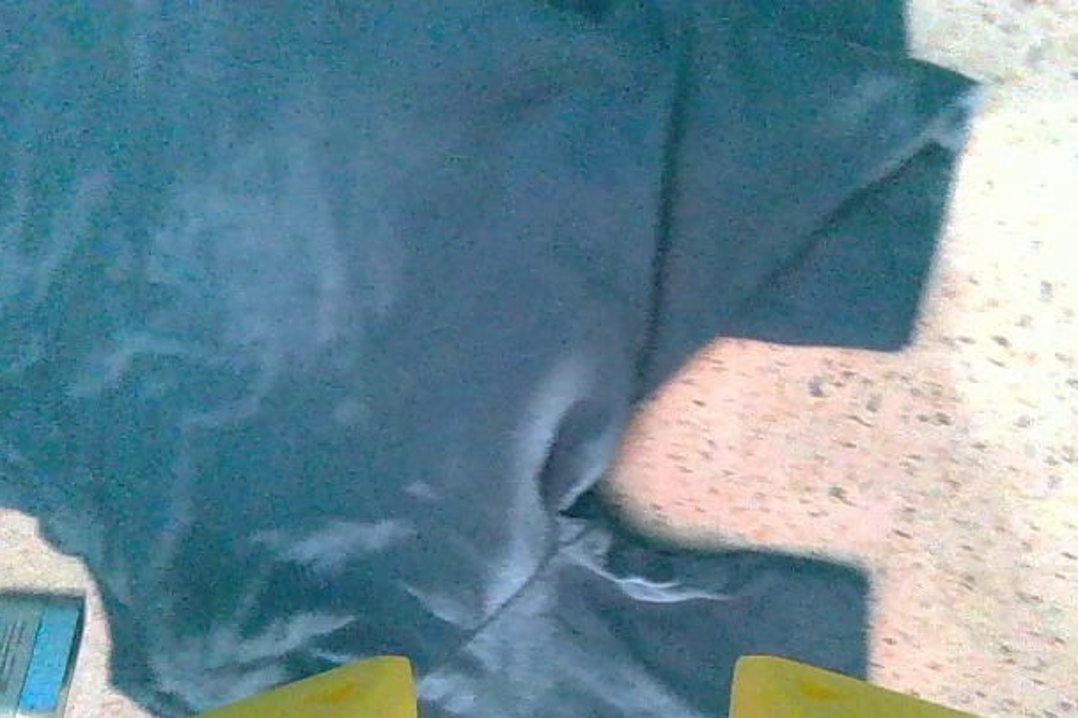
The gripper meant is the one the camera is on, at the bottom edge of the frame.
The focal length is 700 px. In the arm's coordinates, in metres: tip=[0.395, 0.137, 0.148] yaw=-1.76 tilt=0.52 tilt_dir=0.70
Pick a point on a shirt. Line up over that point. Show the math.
Shirt: at (348, 266)
Where the gripper would land: (747, 486)
Gap right in the picture ≈ -0.148 m
Gap up in the picture ≈ 0.073 m
Picture right, in the arm's axes = (cos(yaw), sin(yaw)) = (cos(-1.76), sin(-1.76)) = (-0.188, -0.982)
Picture up, in the arm's axes = (-sin(yaw), cos(yaw)) = (0.982, -0.188)
Move = gap right × picture right + gap up × picture up = -0.148 × (-0.188, -0.982) + 0.073 × (0.982, -0.188) = (0.100, 0.132) m
Goal = tip + move = (0.395, 0.137) + (0.100, 0.132) = (0.495, 0.269) m
Length of the move = √(0.100² + 0.132²) = 0.166 m
Lined up to begin with (within 0.02 m)? 0.166 ≥ 0.02, so no
